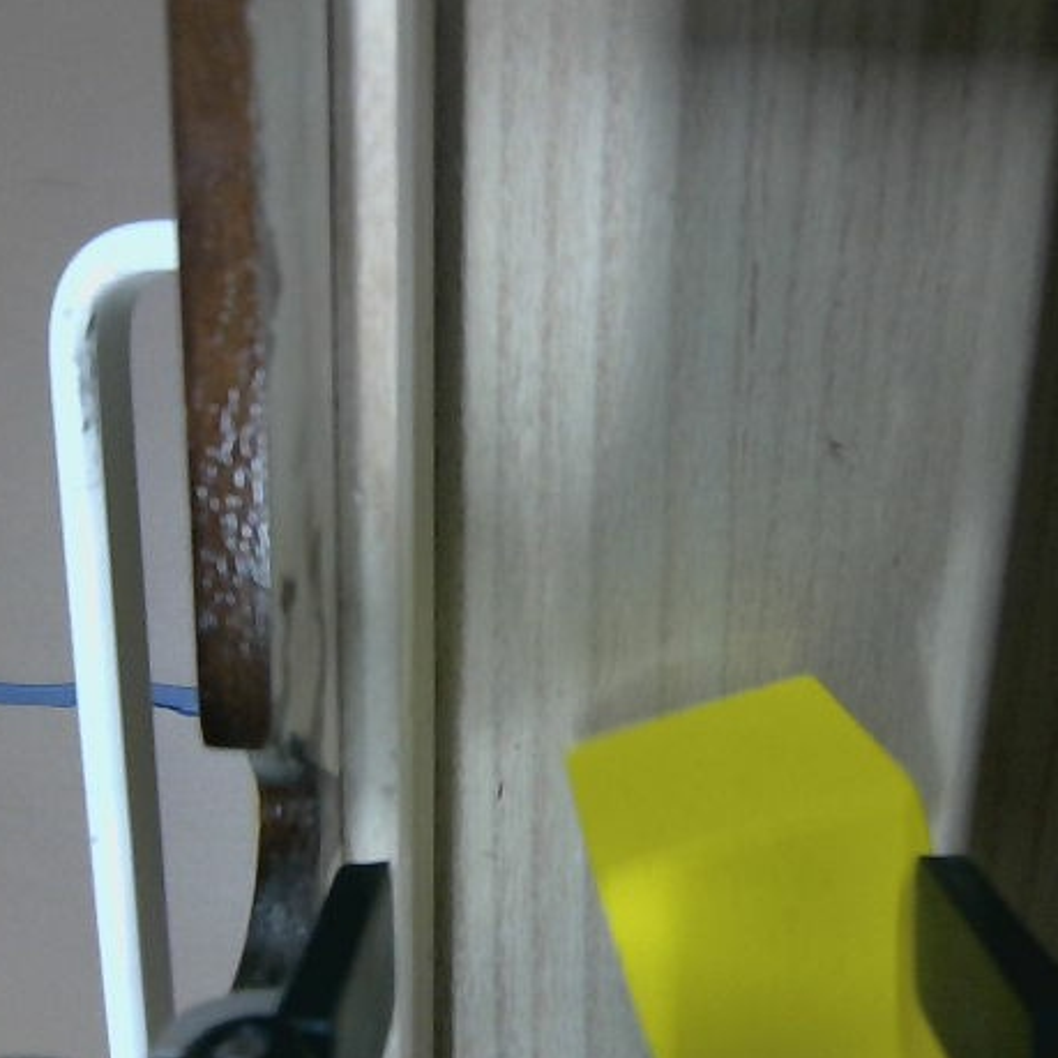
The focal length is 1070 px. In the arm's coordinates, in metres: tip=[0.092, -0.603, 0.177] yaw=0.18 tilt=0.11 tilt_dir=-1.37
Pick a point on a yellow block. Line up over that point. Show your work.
Yellow block: at (745, 863)
Spot straight below the gripper: (643, 860)
Error right in the picture ~ 0.016 m
Error up in the picture ~ 0.000 m
Picture right, in the arm's axes = (cos(yaw), sin(yaw)) = (cos(0.18), sin(0.18)) = (0.984, 0.179)
Picture up, in the arm's axes = (-sin(yaw), cos(yaw)) = (-0.179, 0.984)
Move = error right * picture right + error up * picture up = 0.016 * (0.984, 0.179) + 0.000 * (-0.179, 0.984) = (0.016, 0.003) m
Goal = tip + move = (0.092, -0.603) + (0.016, 0.003) = (0.108, -0.600) m
Length of the move = sqrt(0.016**2 + 0.003**2) = 0.016 m
Lined up before moving (within 0.02 m)? 0.016 < 0.02, so yes
